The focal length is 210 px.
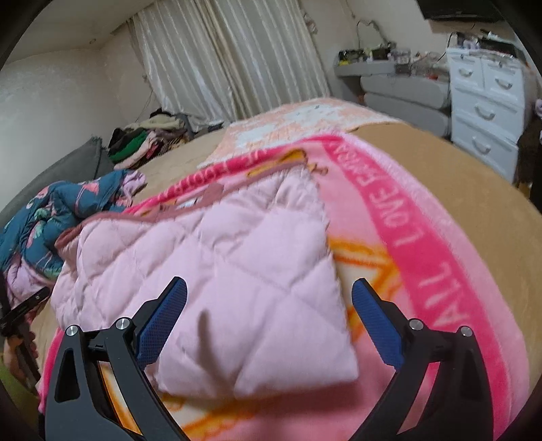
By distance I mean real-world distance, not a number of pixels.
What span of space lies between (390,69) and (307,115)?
1307 millimetres

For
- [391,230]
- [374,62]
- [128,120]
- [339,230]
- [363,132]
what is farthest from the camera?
[128,120]

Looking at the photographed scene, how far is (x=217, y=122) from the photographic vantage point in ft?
7.621

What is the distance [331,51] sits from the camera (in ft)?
6.135

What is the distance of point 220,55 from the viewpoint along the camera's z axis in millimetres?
1821

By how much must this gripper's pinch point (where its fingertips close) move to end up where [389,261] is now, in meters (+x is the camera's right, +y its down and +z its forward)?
(0.142, 0.010, 0.087)

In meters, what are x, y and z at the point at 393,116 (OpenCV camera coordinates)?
(1.024, -0.877, 1.325)

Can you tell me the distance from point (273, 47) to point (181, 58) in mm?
1138

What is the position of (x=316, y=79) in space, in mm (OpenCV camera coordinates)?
(586, -1768, 2082)

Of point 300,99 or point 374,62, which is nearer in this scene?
point 374,62

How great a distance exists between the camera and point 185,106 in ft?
7.253

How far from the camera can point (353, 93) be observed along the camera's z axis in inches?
86.45

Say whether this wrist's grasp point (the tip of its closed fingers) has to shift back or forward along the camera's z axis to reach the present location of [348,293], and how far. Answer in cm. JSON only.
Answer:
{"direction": "forward", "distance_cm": 7.8}

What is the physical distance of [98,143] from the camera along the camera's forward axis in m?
1.511

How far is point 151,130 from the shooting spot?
72.29 inches

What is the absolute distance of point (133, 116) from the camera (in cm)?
216.7

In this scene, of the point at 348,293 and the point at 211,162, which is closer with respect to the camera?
the point at 348,293

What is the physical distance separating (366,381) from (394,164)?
39.1 cm

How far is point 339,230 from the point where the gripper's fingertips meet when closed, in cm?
18.7

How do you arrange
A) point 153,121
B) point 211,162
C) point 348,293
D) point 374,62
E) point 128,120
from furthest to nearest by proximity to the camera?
point 128,120, point 153,121, point 374,62, point 211,162, point 348,293

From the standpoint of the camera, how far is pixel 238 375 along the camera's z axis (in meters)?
0.131

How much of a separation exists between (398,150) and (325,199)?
0.262m

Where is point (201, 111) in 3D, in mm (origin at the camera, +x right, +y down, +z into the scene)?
(-887, -1439, 2317)

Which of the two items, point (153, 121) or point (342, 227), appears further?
point (153, 121)

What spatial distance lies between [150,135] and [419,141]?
225.2cm

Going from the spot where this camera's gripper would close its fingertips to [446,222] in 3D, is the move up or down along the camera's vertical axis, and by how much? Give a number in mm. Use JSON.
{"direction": "up", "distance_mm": 37}

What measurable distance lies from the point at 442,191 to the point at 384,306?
0.318 meters
